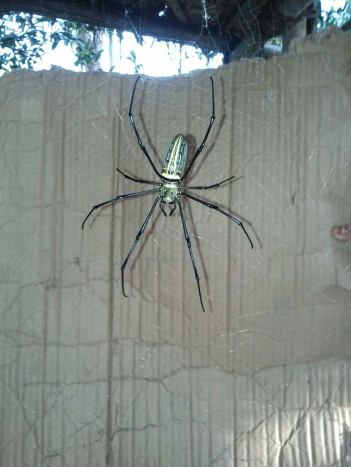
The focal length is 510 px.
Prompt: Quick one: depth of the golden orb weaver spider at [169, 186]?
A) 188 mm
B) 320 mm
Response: B) 320 mm

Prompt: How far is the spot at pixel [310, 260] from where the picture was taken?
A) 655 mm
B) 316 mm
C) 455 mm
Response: B) 316 mm

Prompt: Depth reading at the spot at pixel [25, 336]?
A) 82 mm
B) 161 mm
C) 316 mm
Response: C) 316 mm

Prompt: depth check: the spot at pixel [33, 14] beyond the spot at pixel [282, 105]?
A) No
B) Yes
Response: B) Yes

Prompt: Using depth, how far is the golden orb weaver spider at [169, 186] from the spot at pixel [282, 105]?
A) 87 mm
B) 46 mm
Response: A) 87 mm

